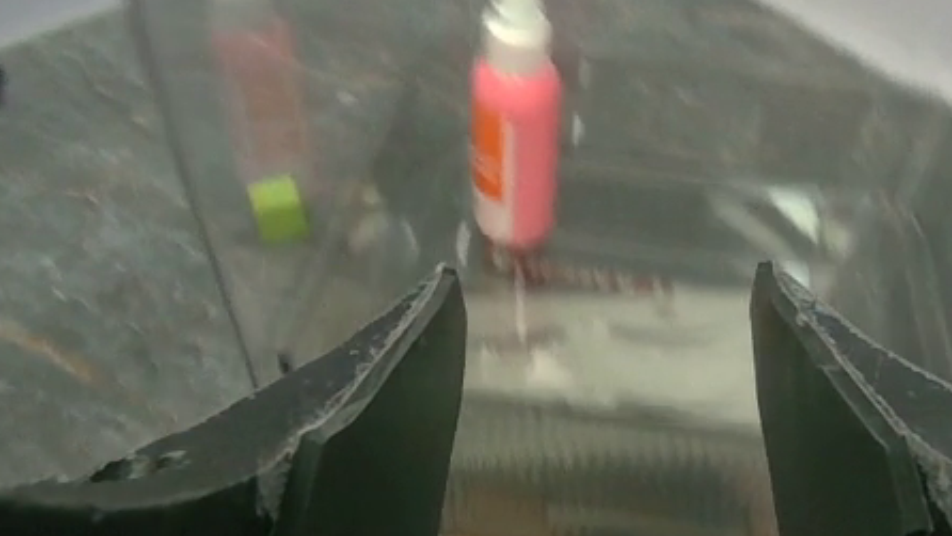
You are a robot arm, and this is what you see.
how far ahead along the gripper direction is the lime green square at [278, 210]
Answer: About 23.2 cm along the axis.
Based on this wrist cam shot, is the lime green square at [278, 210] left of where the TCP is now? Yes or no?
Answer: yes
